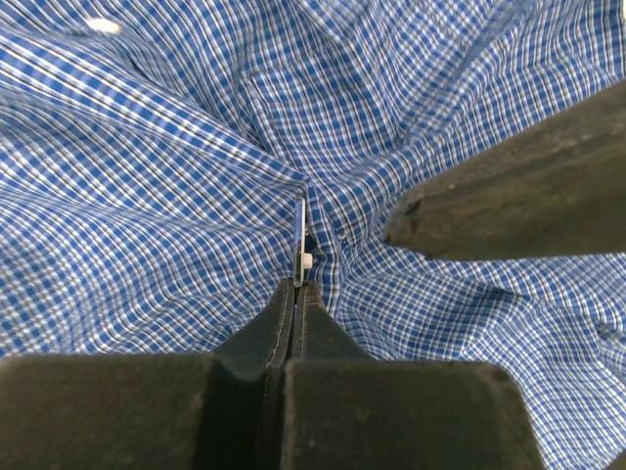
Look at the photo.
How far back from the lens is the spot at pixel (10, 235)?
The z-distance from the camera to the spot at pixel (10, 235) is 18.8 centimetres.
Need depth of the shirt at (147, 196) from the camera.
From the viewpoint of this photo, the shirt at (147, 196) is 19.6 centimetres away.
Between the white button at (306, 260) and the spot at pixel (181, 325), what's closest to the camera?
Out of the white button at (306, 260) and the spot at pixel (181, 325), closest to the camera is the white button at (306, 260).
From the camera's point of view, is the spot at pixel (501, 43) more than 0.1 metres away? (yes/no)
yes
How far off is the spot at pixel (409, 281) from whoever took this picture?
The spot at pixel (409, 281) has a depth from the camera of 22.6 centimetres.
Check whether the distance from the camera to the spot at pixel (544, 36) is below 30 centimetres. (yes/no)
yes
